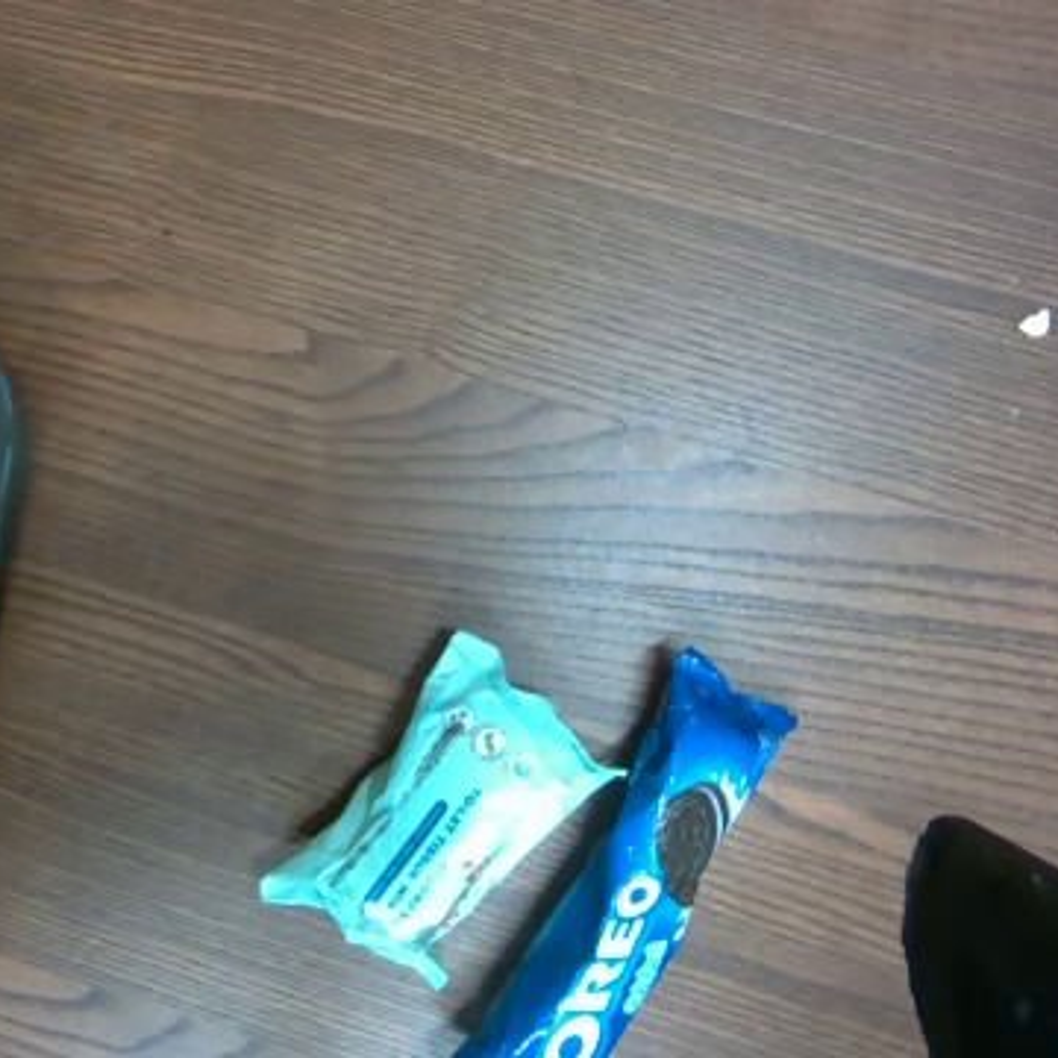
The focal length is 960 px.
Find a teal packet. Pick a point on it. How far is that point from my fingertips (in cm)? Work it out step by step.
Where the fingertips would meet: at (384, 870), depth ≈ 9.5 cm
Teal packet: at (489, 774), depth ≈ 35.7 cm
Ahead = object depth - fingertip depth = 35.7 - 9.5 = 26.2 cm
Right of the fingertips ≈ 3.7 cm
Down from the fingertips ≈ 5.7 cm
Distance = sqrt(ahead^2 + right^2 + down^2) = sqrt(26.2^2 + 3.7^2 + 5.7^2) = 27.1 cm
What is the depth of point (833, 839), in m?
0.386
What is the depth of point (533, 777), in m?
0.357
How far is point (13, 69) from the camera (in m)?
0.394
